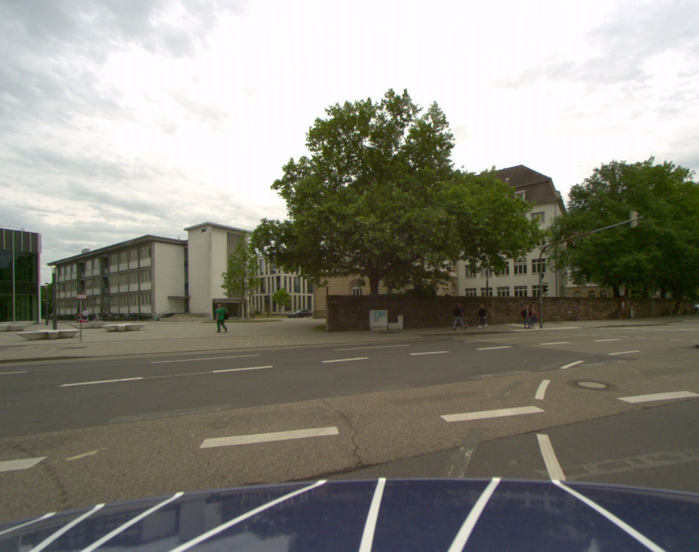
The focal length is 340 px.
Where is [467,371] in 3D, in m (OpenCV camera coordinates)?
(2.79, 2.24, 7.51)

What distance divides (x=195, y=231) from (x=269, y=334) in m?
34.0

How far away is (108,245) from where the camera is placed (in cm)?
5571

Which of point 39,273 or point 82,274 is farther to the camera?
point 82,274

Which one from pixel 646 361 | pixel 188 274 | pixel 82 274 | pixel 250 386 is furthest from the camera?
pixel 82 274

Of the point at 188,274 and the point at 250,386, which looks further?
the point at 188,274

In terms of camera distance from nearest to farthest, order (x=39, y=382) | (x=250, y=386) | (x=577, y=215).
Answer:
(x=250, y=386) → (x=39, y=382) → (x=577, y=215)

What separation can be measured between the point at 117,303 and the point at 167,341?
45182mm

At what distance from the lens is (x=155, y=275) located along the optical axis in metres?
48.3

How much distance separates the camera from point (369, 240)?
677 inches

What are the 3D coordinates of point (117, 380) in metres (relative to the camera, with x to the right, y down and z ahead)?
(-5.75, 2.66, 8.89)

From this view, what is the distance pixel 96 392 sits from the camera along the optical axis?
24.1 ft

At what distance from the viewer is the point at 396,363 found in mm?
9844

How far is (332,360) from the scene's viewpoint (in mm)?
10930

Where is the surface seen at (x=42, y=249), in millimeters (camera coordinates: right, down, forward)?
(-33519, -2591, 41490)

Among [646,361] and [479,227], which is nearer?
[646,361]

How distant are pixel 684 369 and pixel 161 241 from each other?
54.0 m

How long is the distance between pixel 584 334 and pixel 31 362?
23352mm

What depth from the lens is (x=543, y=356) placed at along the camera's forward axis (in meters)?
9.10

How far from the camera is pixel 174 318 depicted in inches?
1730

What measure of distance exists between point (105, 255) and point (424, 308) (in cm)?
5620

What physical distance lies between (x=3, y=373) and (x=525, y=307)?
25750 mm

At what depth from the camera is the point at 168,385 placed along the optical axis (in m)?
7.87
